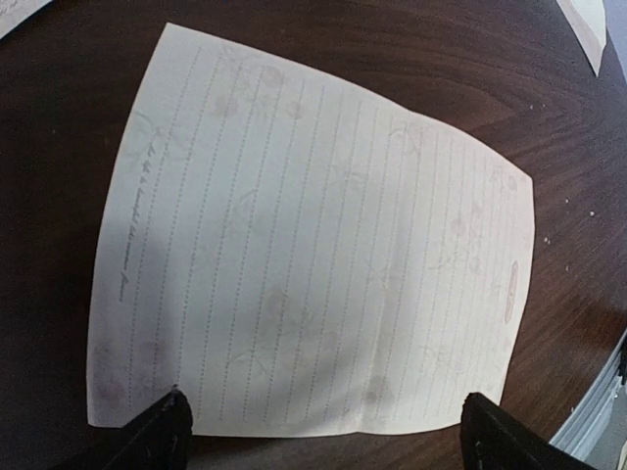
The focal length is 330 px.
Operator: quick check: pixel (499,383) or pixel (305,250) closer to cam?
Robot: pixel (305,250)
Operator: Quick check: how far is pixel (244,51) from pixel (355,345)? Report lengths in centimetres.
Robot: 11.7cm
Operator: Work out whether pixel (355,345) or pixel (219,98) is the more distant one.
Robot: pixel (355,345)
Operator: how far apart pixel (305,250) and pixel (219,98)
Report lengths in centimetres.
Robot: 6.0cm
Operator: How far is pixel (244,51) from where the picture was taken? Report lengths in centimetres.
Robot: 10.3cm
